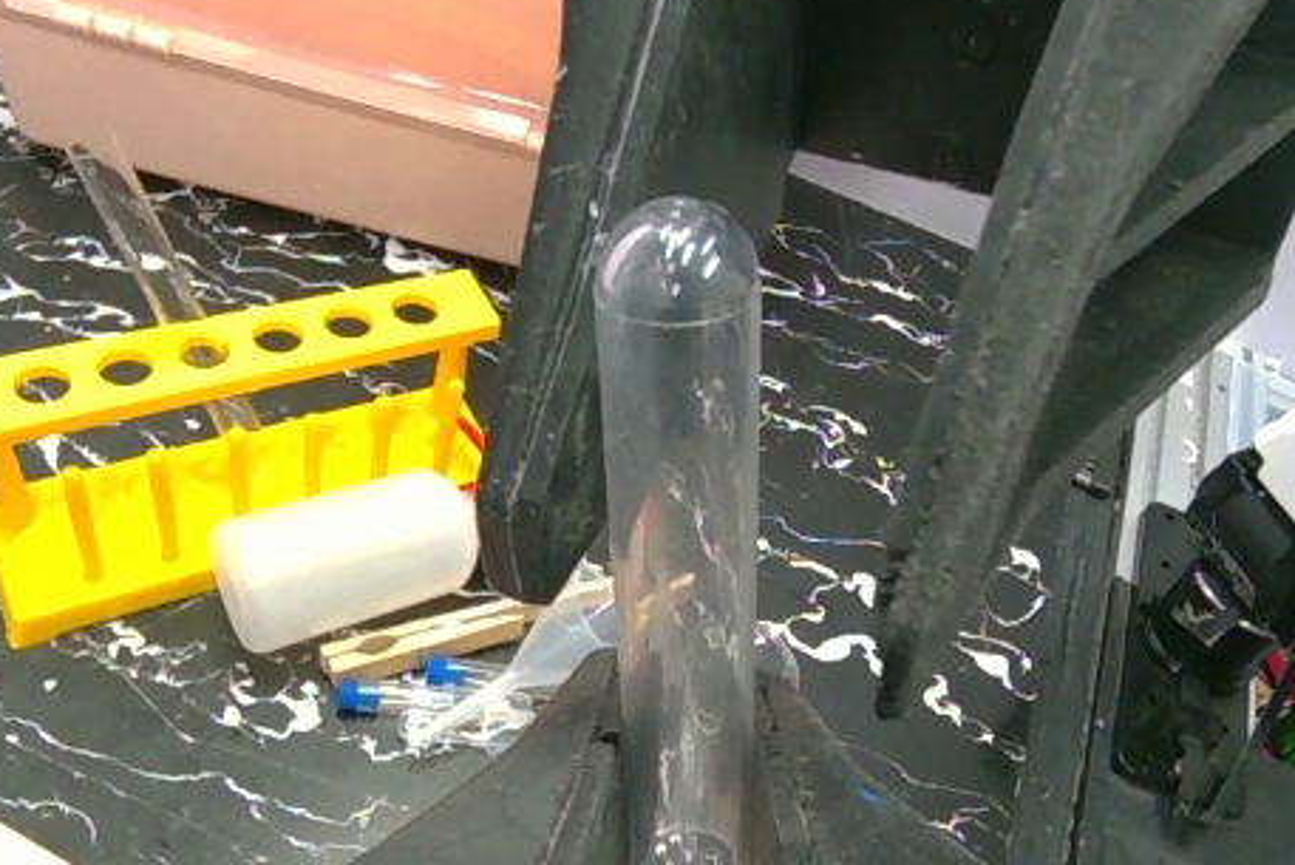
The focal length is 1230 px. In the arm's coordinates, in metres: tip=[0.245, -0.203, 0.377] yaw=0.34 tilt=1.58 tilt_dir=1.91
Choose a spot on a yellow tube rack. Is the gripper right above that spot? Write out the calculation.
Yellow tube rack: at (89, 531)
Going straight down, the gripper lands: below the picture
Offset right in the picture ≈ -0.178 m
Offset up in the picture ≈ 0.243 m
Picture right, in the arm's axes = (cos(yaw), sin(yaw)) = (cos(0.34), sin(0.34)) = (0.943, 0.333)
Picture up, in the arm's axes = (-sin(yaw), cos(yaw)) = (-0.333, 0.943)
Move = offset right * picture right + offset up * picture up = -0.178 * (0.943, 0.333) + 0.243 * (-0.333, 0.943) = (-0.249, 0.170) m
New position = tip + move = (0.245, -0.203) + (-0.249, 0.170) = (-0.004, -0.033) m
Distance to move = sqrt((-0.249)^2 + 0.170^2) = 0.301 m
Lined up (within 0.02 m)? 0.301 >= 0.02, so no
